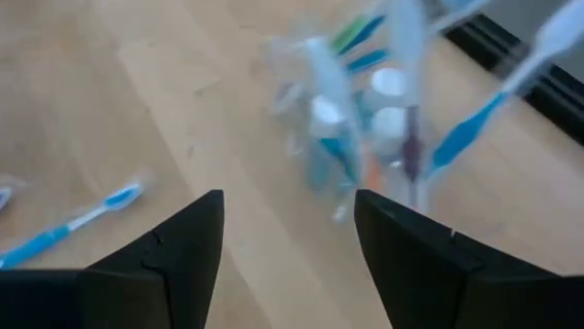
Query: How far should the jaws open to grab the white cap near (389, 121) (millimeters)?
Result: 18 millimeters
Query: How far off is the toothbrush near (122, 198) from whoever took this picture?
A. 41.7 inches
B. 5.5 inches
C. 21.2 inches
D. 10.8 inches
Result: D
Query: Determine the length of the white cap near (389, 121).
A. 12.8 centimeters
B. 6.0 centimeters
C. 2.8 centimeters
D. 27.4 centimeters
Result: C
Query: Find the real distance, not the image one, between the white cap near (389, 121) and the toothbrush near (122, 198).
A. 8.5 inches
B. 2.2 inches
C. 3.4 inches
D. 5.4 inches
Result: A
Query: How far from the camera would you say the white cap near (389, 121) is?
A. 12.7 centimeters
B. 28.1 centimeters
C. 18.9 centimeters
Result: C
